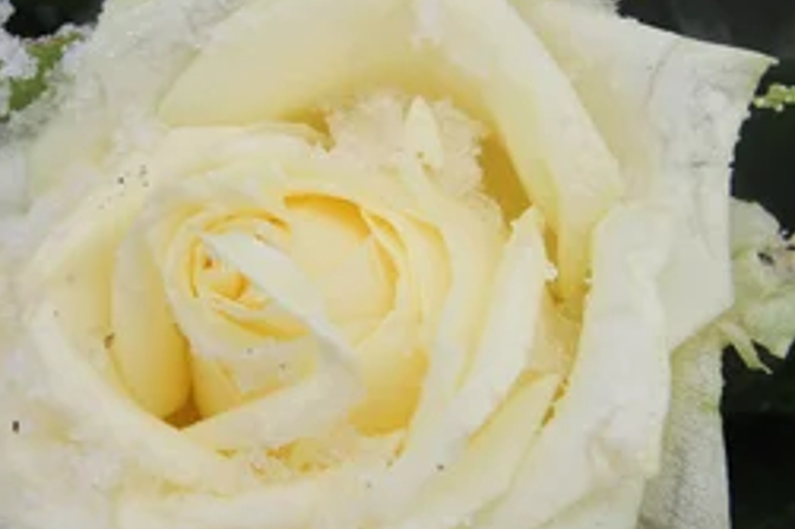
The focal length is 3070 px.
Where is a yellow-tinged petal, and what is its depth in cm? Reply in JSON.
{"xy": [413, 58], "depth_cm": 29.8}
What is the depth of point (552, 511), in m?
0.280
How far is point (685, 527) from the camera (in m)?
0.290
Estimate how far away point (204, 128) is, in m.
0.296
